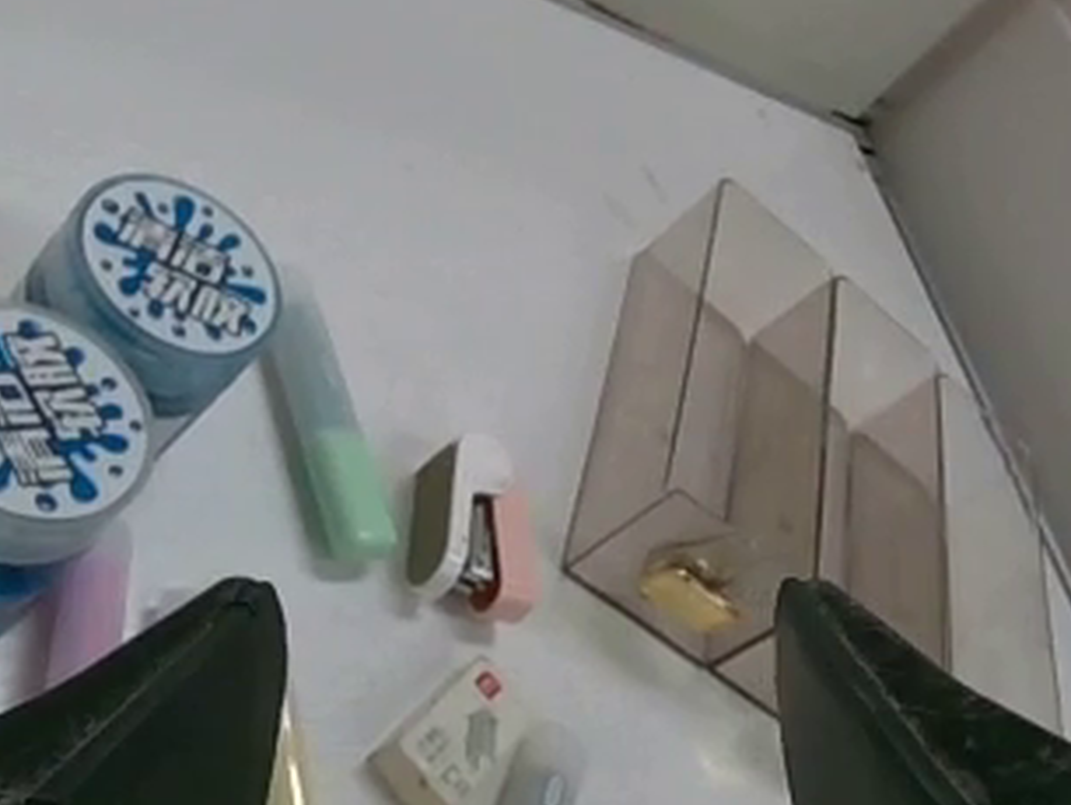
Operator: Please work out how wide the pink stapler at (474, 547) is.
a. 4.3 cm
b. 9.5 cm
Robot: a
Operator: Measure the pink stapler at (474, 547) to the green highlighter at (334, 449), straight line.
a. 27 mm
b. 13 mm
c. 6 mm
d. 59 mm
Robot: d
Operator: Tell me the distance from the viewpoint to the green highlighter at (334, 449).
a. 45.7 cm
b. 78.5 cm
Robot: a
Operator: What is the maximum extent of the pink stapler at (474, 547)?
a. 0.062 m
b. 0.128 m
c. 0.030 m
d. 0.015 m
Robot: a
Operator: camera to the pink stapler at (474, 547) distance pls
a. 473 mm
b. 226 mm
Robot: a
